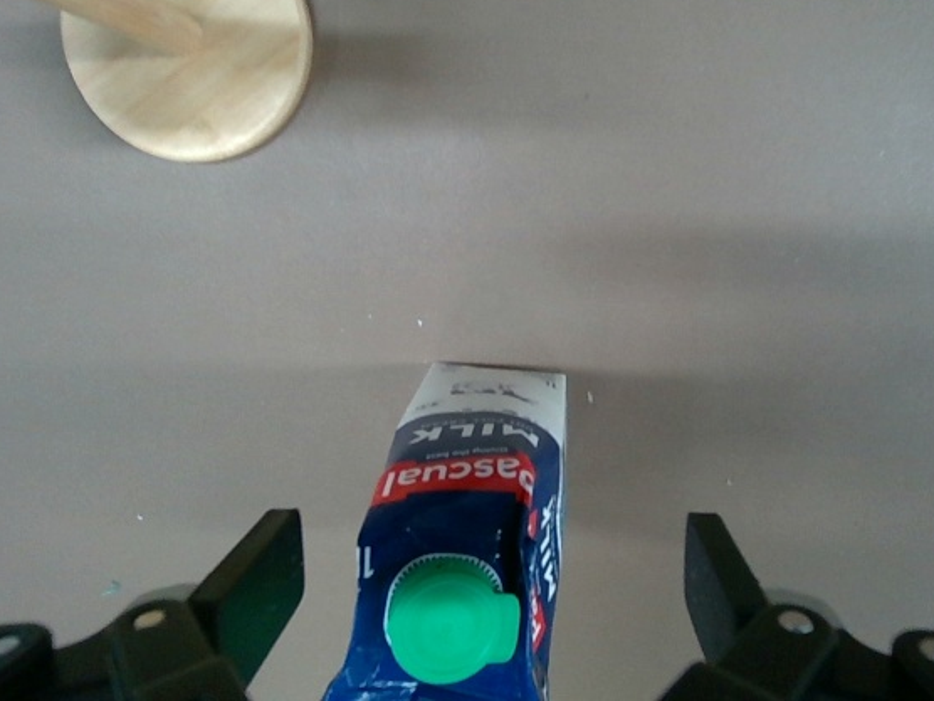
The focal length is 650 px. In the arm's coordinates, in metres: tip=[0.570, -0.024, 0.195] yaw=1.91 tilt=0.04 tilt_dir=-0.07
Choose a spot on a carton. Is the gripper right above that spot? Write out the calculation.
Carton: at (461, 565)
Spot straight below the gripper: (499, 515)
Offset right in the image ≈ -0.011 m
Offset up in the image ≈ -0.009 m
Image right, in the arm's axes = (cos(yaw), sin(yaw)) = (cos(1.91), sin(1.91)) = (-0.333, 0.943)
Image up, in the arm's axes = (-sin(yaw), cos(yaw)) = (-0.943, -0.333)
Move = offset right * image right + offset up * image up = -0.011 * (-0.333, 0.943) + (-0.009) * (-0.943, -0.333) = (0.012, -0.007) m
New position = tip + move = (0.570, -0.024) + (0.012, -0.007) = (0.582, -0.031) m
Distance to move = sqrt(0.012^2 + (-0.007)^2) = 0.014 m
Lined up (within 0.02 m)? 0.014 < 0.02, so yes
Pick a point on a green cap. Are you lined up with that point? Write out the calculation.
Green cap: at (440, 629)
Spot straight below the gripper: (499, 515)
Offset right in the image ≈ -0.016 m
Offset up in the image ≈ -0.024 m
Image right, in the arm's axes = (cos(yaw), sin(yaw)) = (cos(1.91), sin(1.91)) = (-0.333, 0.943)
Image up, in the arm's axes = (-sin(yaw), cos(yaw)) = (-0.943, -0.333)
Move = offset right * image right + offset up * image up = -0.016 * (-0.333, 0.943) + (-0.024) * (-0.943, -0.333) = (0.028, -0.007) m
New position = tip + move = (0.570, -0.024) + (0.028, -0.007) = (0.598, -0.031) m
Distance to move = sqrt(0.028^2 + (-0.007)^2) = 0.029 m
Lined up (within 0.02 m)? 0.029 >= 0.02, so no
